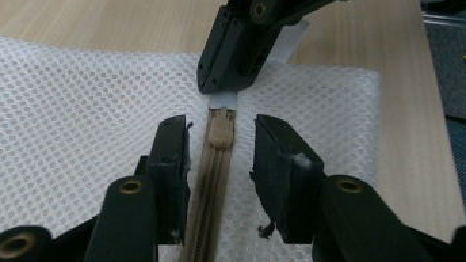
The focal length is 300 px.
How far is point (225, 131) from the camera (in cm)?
13.6
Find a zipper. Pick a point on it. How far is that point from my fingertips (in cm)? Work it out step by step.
Where the fingertips would meet: pixel (222, 137), depth ~ 11.4 cm
Zipper: pixel (197, 257), depth ~ 11.6 cm
Ahead = object depth - fingertip depth = 11.6 - 11.4 = 0.2 cm
Right of the fingertips ~ -1.0 cm
Down from the fingertips ~ 4.7 cm
Total distance = sqrt(ahead**2 + right**2 + down**2) = sqrt(0.2**2 + (-1.0)**2 + 4.7**2) = 4.8 cm
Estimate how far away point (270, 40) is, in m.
0.122
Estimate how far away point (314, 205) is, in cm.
7.0
